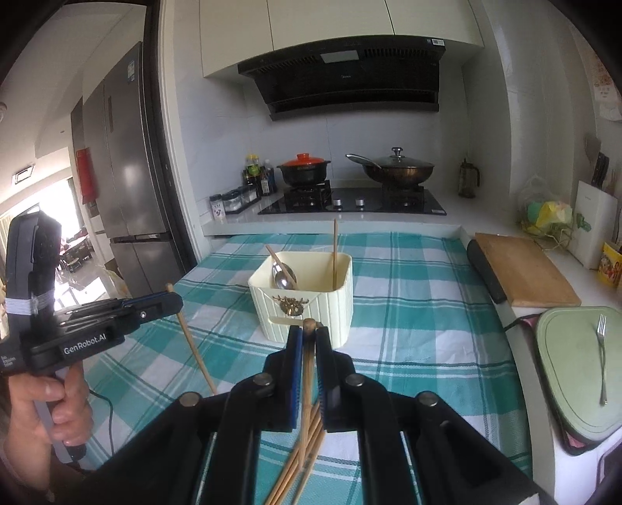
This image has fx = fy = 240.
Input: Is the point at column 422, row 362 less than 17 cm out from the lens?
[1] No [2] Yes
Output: 1
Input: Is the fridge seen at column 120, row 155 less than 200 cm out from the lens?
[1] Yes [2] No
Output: 1
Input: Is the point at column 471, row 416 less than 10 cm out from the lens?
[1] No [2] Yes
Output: 1
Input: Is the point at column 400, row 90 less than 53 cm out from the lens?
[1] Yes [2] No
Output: 2
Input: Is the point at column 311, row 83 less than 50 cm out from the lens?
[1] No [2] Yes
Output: 1
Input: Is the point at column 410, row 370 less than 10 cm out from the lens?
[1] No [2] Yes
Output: 1
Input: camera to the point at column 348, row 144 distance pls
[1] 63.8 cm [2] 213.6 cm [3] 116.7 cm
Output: 3
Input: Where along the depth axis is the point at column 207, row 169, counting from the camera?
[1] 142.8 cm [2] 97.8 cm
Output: 2
